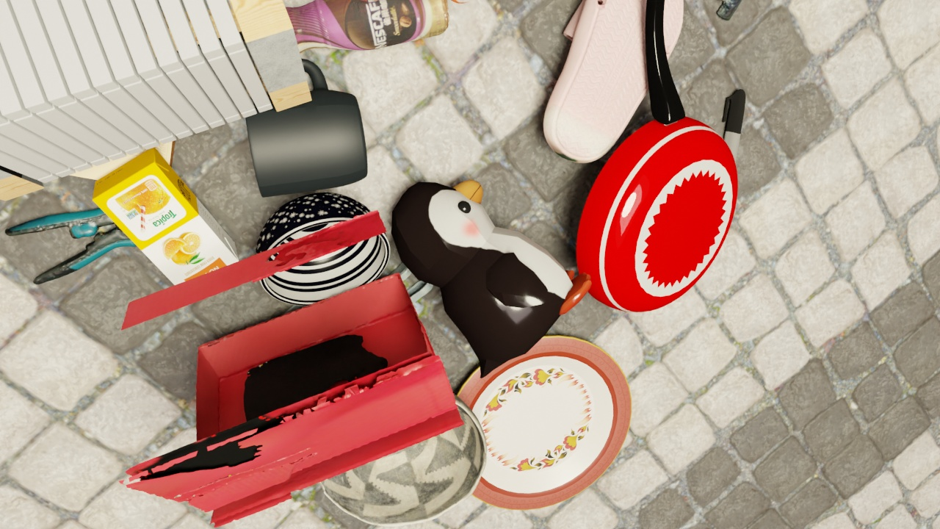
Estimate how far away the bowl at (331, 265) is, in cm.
62.9
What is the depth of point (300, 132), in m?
0.556
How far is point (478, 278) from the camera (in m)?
0.578
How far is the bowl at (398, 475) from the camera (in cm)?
71.4
